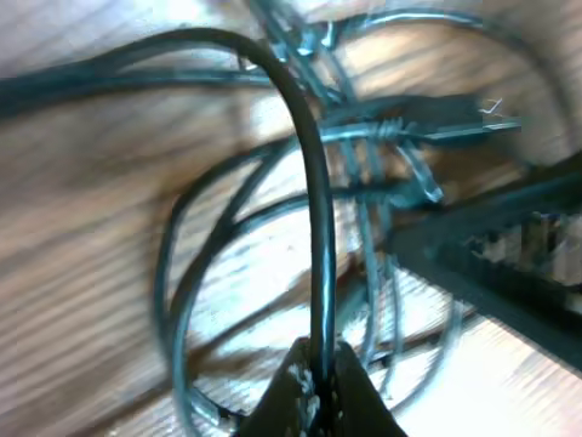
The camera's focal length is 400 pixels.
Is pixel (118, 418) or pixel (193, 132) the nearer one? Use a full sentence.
Of pixel (118, 418) and pixel (193, 132), the lower depth value goes to pixel (193, 132).
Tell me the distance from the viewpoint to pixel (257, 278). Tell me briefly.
Pixel (257, 278) appears at a camera distance of 15.1 cm.
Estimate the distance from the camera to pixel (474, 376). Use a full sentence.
Seen from the camera, pixel (474, 376) lies at a depth of 19.5 cm.
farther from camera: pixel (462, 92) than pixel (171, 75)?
yes
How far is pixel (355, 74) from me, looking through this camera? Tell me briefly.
By my estimate, pixel (355, 74) is 13.9 cm from the camera.
